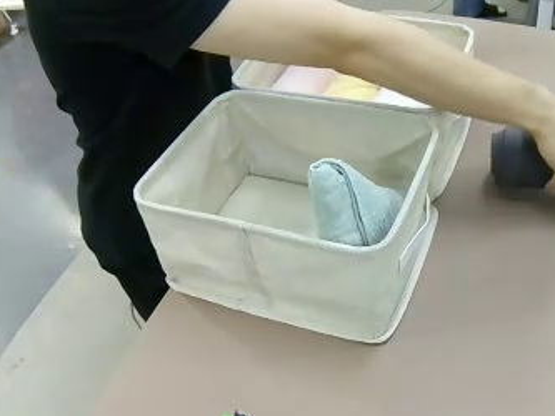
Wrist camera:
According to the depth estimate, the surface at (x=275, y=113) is 71.1cm from the camera.
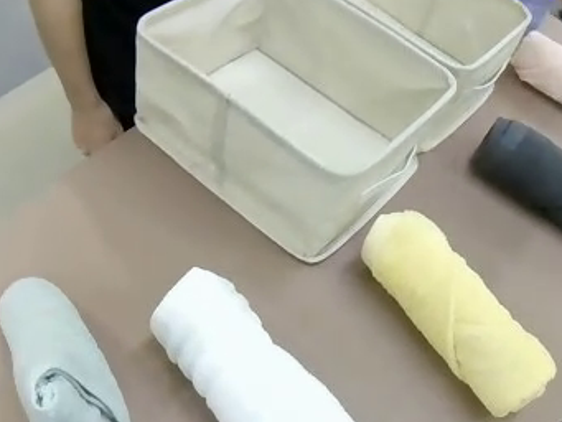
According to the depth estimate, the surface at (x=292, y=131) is 71.2cm from the camera.
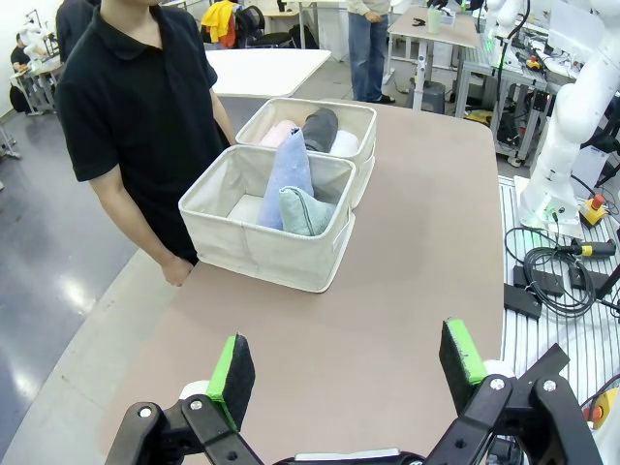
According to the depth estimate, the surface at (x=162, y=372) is 50.3cm from the camera.
